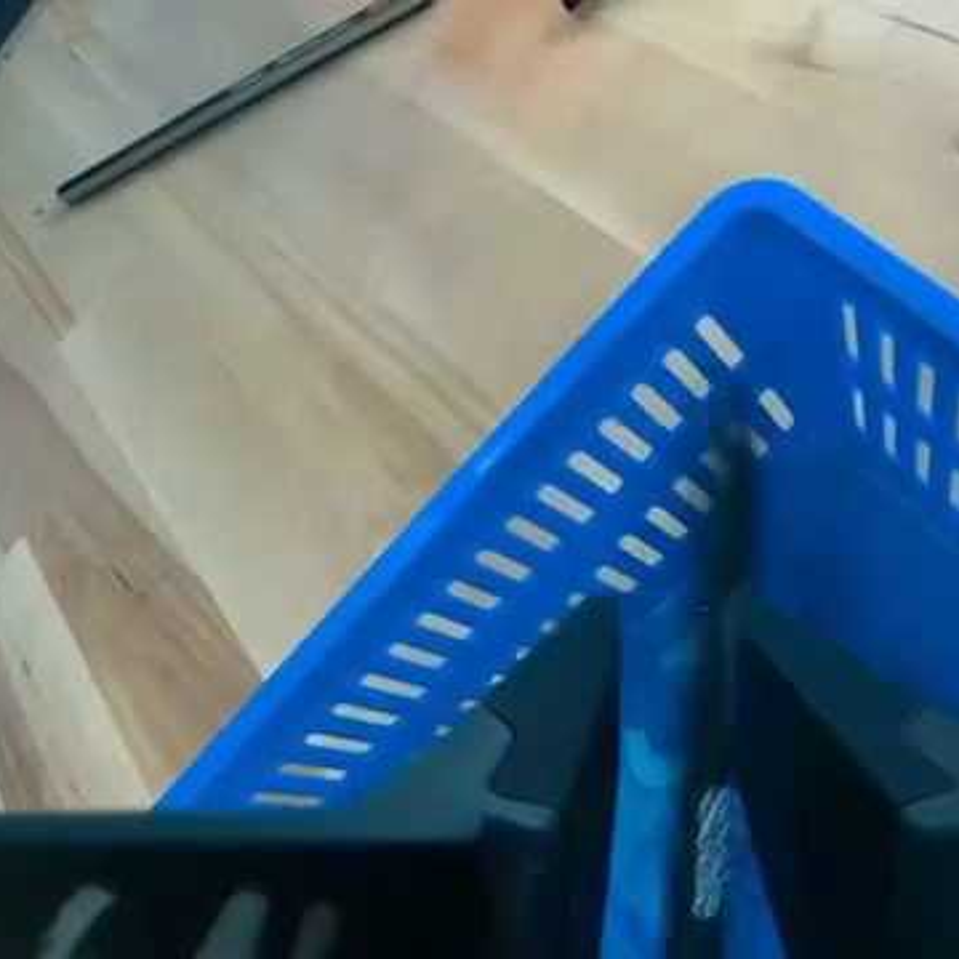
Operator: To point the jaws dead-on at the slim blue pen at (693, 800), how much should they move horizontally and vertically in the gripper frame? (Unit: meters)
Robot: The gripper should go 0.006 meters right and 0.046 meters down.
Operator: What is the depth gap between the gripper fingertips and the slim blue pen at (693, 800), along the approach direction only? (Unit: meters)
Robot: It's 0.022 meters.
